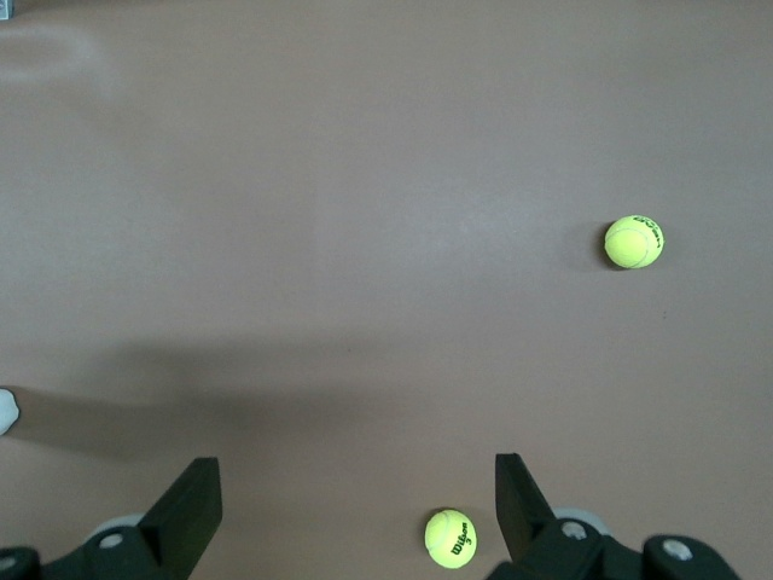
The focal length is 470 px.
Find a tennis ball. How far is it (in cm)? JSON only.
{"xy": [449, 534], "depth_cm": 59.8}
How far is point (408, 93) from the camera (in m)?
0.618
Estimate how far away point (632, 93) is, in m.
0.611
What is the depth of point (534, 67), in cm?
61.2
